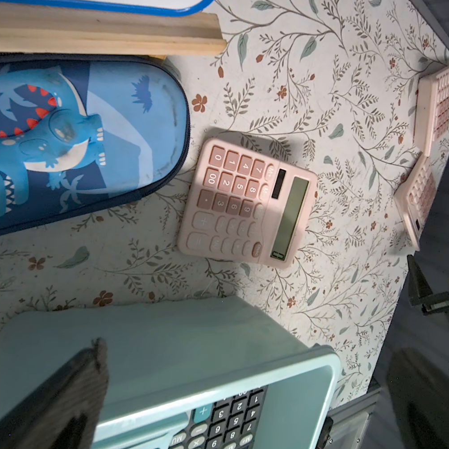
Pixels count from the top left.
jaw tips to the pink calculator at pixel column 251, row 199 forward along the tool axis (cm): 23.4
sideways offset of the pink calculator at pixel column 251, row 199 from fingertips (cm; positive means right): 0.9
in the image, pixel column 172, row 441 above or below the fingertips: below
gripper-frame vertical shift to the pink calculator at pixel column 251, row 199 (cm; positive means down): 7.0
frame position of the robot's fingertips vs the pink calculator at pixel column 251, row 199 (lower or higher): lower
